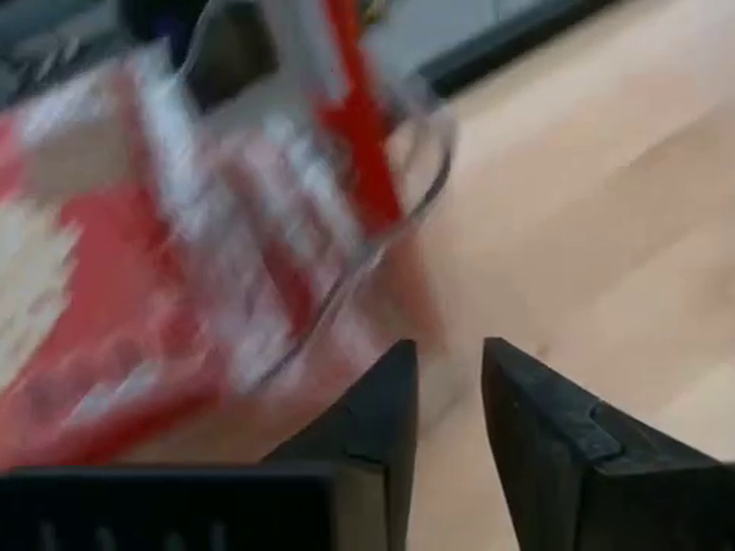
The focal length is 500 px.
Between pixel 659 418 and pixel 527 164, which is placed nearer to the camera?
pixel 659 418

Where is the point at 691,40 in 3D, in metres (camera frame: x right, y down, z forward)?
(0.185, -0.134, 0.268)

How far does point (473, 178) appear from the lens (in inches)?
9.80

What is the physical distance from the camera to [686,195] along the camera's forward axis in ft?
0.67

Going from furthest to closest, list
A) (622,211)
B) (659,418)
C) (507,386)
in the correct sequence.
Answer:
(622,211)
(659,418)
(507,386)

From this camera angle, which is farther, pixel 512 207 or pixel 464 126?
pixel 464 126

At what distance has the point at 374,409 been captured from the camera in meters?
0.07

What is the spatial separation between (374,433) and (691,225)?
19.1 cm

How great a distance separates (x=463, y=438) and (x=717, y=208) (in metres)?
0.14

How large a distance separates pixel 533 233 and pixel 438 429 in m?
0.10

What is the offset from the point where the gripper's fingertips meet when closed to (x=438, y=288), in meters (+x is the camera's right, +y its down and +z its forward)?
(0.013, -0.014, 0.105)

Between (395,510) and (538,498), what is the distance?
2.1 centimetres

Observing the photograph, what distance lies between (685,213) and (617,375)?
0.08 metres

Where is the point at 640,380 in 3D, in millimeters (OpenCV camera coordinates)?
(95, 37, 165)

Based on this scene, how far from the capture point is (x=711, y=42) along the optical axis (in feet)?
0.86

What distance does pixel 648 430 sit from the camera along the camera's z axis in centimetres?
6.2

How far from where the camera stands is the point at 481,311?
200 millimetres

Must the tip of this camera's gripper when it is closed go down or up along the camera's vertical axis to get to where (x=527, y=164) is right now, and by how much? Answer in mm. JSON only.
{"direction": "up", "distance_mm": 76}

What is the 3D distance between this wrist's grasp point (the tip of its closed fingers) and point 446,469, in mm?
75

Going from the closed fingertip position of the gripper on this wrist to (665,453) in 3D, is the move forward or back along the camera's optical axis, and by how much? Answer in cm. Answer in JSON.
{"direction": "back", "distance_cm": 5.3}

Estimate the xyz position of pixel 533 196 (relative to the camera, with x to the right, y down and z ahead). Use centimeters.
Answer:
(7.9, -3.7, 22.9)

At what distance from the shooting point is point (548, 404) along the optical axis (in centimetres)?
7.0

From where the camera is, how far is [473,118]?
278 mm

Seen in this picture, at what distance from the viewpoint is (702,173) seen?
210 millimetres

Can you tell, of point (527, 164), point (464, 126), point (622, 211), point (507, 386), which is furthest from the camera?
point (464, 126)
